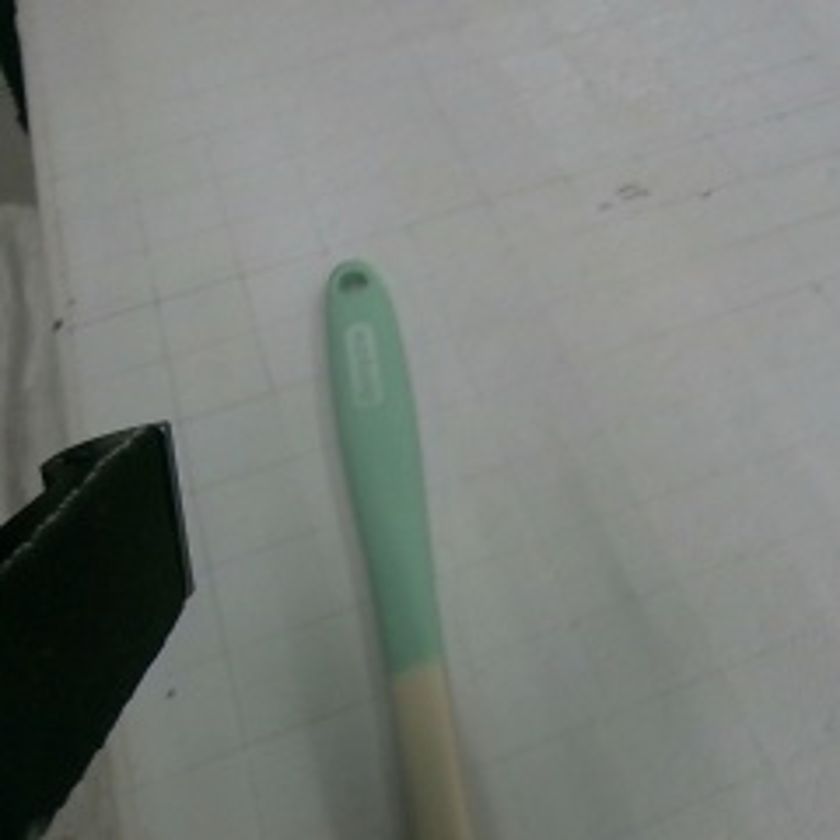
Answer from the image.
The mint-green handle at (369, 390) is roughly 17 mm across.
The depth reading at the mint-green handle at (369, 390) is 191 mm.
